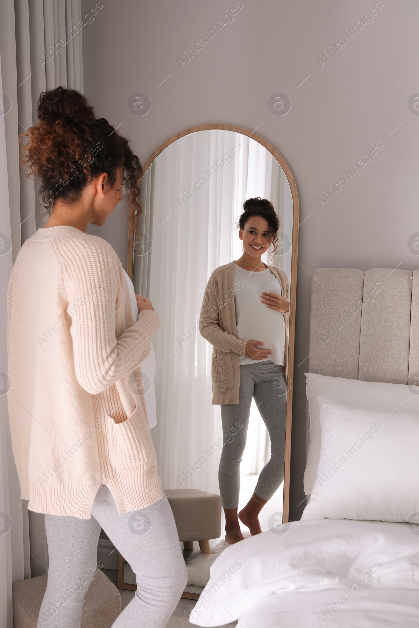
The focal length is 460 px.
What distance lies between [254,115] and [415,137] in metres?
0.65

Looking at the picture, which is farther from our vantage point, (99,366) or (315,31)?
(315,31)

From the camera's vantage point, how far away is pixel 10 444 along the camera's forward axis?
1.56m

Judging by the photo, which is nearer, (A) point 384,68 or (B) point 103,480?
(B) point 103,480

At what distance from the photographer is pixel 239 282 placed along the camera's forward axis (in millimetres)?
1907

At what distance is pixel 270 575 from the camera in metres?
1.09

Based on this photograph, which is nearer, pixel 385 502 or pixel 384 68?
pixel 385 502

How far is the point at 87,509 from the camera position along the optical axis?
1.06m

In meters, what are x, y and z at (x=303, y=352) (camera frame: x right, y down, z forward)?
(0.40, 0.16, 1.96)

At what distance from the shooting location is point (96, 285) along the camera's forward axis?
3.34 feet

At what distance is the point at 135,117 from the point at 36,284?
136 cm

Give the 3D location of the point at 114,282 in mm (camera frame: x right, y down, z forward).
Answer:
(-218, -73, 1063)

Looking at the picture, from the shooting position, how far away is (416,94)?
1.80m

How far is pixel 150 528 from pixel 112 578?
3.94 feet

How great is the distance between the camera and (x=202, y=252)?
1979 mm

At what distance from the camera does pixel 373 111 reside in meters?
1.85

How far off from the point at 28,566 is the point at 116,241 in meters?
1.37

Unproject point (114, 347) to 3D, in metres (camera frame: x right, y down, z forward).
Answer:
(-0.22, 0.08, 1.05)

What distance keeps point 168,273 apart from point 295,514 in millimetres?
1164

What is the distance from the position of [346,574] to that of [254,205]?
1356mm

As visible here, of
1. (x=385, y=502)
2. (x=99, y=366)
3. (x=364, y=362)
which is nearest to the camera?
(x=99, y=366)

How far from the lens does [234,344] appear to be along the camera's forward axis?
74.2 inches

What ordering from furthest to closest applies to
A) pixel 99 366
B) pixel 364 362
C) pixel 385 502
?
pixel 364 362 → pixel 385 502 → pixel 99 366
